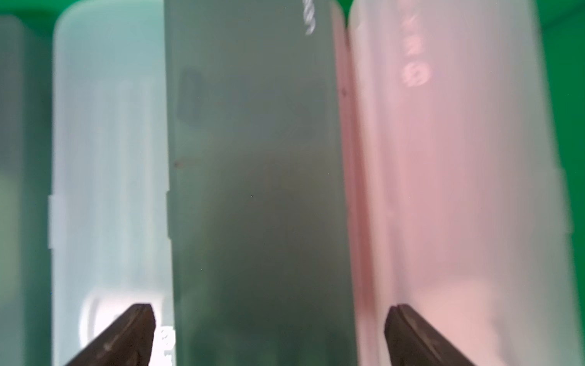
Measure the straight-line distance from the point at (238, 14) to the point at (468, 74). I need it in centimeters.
About 10.6 cm

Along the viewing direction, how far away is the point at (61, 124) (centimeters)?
About 12.3 cm

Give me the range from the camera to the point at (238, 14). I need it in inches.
About 4.3 in

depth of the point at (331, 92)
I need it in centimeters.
About 11.0 cm

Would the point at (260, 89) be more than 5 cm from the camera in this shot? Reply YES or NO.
YES

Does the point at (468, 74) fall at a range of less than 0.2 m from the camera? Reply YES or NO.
YES

